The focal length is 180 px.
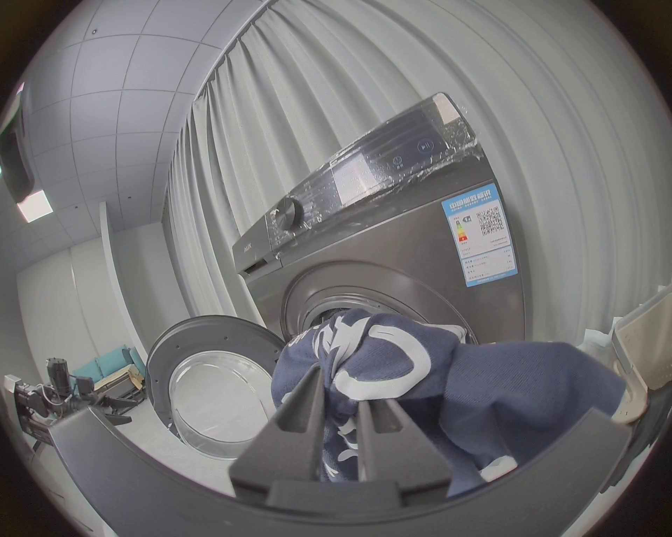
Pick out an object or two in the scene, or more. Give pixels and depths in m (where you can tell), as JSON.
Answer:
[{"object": "navy garment", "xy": [490, 391]}, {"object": "washing machine", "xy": [391, 245], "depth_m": 0.247}]

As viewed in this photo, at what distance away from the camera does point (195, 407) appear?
12.46 inches

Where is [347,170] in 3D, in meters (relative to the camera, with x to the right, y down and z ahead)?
(0.015, -0.140, 0.245)

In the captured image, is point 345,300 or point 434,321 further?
point 345,300

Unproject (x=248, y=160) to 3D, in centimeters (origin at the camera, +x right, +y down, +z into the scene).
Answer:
(-58.1, -69.7, 101.4)

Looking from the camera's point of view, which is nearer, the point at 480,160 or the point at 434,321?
the point at 480,160

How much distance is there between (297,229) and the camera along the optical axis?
0.320 meters

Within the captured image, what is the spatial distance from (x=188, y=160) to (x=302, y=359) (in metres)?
2.331

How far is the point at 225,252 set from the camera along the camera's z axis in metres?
1.336

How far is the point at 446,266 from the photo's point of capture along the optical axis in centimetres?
21.6

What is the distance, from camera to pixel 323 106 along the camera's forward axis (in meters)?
0.741

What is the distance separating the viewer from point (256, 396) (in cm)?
38.1

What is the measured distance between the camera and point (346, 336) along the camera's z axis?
0.082 meters

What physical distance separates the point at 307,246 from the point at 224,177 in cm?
137.9

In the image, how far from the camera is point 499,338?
194mm

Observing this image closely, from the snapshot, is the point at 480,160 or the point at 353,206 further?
the point at 353,206

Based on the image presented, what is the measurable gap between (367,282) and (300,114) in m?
0.964

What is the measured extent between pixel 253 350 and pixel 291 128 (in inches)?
43.77
